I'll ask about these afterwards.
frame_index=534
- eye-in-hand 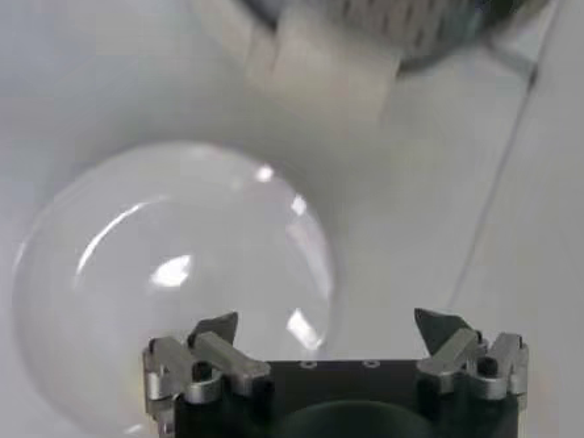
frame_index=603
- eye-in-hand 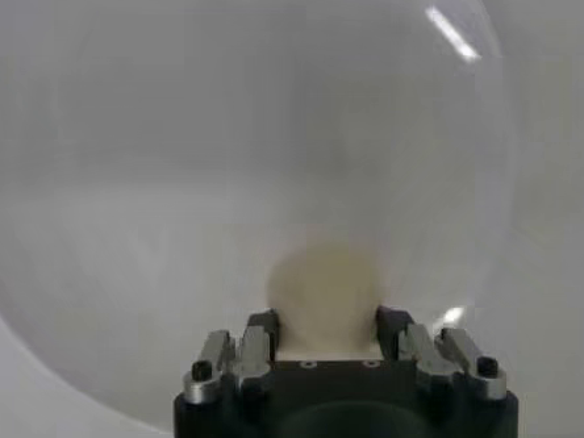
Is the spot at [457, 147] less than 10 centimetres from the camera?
no
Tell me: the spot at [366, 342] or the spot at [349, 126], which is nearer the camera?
the spot at [366, 342]
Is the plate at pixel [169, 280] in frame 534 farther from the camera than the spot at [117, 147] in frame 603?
yes
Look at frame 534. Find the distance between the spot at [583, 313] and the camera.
~63.7 centimetres
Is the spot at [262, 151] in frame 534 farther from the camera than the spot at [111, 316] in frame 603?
yes
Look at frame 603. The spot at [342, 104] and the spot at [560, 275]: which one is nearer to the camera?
the spot at [342, 104]
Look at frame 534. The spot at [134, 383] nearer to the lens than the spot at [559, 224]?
yes
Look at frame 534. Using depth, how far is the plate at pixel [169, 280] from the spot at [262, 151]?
~16.6 centimetres
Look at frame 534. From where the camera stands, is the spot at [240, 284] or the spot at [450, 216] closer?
the spot at [240, 284]
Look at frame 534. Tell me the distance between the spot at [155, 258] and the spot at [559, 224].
~54.8 centimetres
